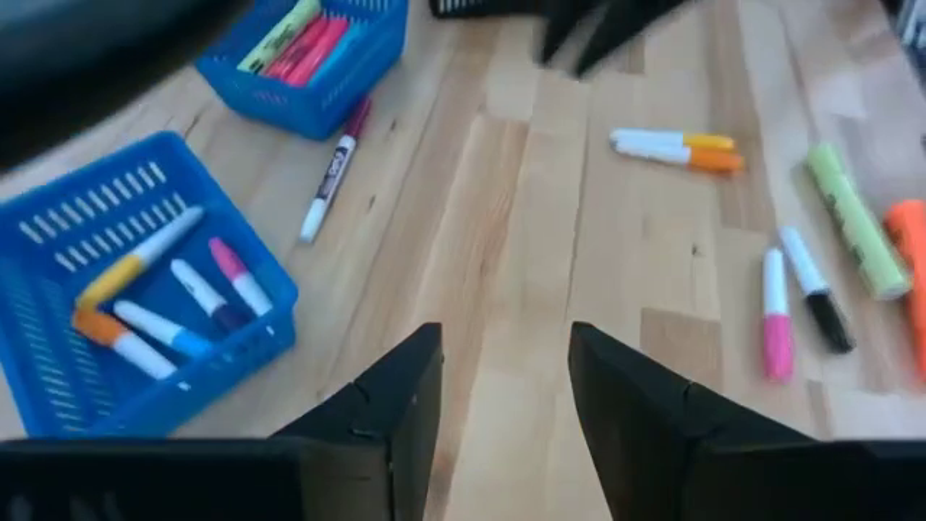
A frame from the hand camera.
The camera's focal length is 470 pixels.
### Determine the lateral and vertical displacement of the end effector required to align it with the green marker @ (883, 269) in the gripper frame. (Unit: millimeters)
It's 238 millimeters to the right and 42 millimeters down.

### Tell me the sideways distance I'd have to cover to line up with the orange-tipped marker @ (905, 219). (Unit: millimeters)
Best guess: 270 millimeters to the right.

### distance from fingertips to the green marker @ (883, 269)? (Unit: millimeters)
The gap is 292 millimeters.

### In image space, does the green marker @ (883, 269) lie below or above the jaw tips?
In the picture, the green marker @ (883, 269) is above the jaw tips.

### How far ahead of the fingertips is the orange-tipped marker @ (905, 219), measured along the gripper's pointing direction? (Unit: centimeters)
19.3 centimeters from the fingertips.

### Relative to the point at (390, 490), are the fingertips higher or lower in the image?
In the image, the fingertips appear higher than the point at (390, 490).

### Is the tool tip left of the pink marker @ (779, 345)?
yes

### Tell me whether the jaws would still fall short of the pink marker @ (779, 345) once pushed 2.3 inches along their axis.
yes

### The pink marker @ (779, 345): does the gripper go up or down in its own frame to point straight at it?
For pointing at the pink marker @ (779, 345), the required vertical shift in gripper coordinates is down.

